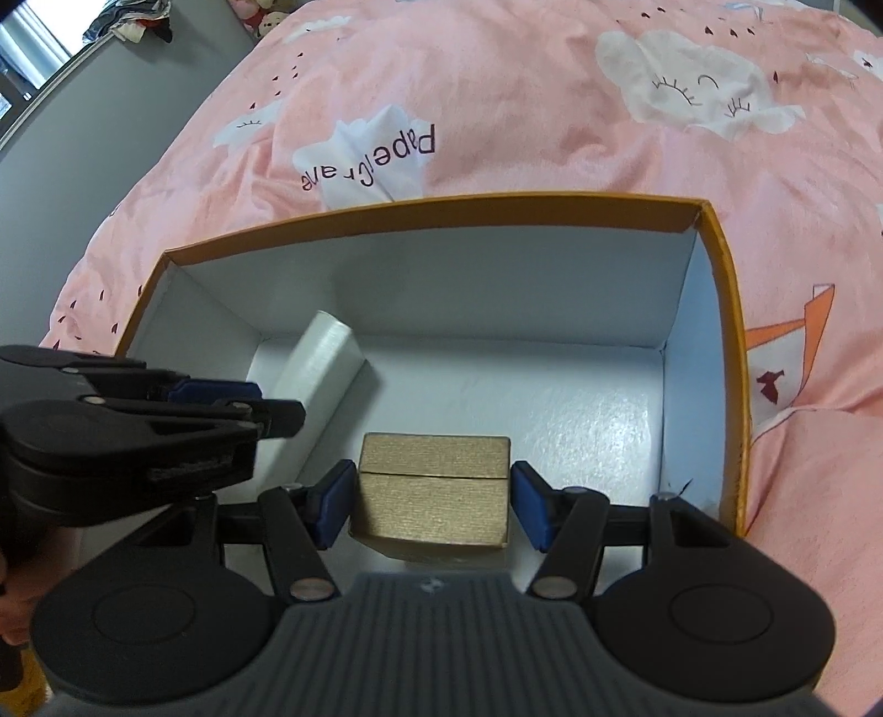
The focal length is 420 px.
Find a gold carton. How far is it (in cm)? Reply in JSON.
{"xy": [434, 496], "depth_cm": 12.9}
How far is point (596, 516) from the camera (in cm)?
8.1
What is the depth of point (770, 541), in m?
0.11
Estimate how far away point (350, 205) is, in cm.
32.8
